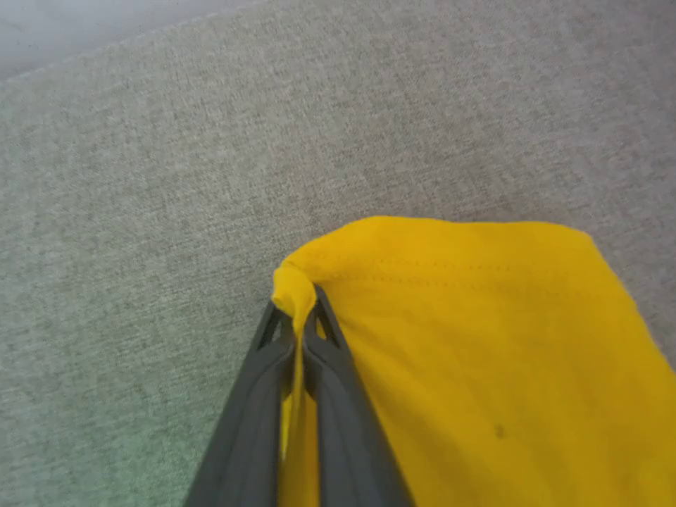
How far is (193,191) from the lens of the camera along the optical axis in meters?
0.103

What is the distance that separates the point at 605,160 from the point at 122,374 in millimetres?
158

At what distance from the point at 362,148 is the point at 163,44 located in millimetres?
80

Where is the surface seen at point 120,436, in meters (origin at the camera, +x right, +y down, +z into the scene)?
(-0.061, 0.051, 0.092)

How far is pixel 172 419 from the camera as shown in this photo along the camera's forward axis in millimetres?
93

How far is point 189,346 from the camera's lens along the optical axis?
0.096 metres

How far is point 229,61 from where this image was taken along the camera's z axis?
11.2 centimetres

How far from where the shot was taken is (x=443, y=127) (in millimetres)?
110

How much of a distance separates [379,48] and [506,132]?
0.162 feet

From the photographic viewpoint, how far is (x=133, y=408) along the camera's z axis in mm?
93

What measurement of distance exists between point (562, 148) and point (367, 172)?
62 millimetres

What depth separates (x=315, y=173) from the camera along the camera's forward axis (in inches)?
4.16

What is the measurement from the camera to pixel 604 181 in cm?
11.0

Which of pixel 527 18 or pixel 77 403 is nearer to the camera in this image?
pixel 77 403

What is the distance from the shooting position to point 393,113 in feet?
0.359

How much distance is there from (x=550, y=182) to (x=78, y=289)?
0.146 meters

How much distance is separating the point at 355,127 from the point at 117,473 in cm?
12.2

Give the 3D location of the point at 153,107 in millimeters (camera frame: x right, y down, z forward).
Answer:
(-61, -48, 108)

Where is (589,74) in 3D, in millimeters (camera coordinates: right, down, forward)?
(82, -58, 114)
